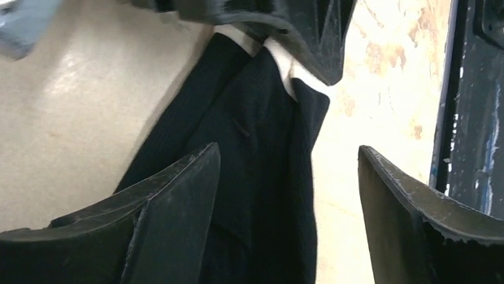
Centering the tool tip on the black cloth located at (232,108) calls for a sideways translation of 0.03 m to the left.
Depth-wise, along the approach, the black cloth located at (232,108) lies in front of the fingers by 0.04 m.
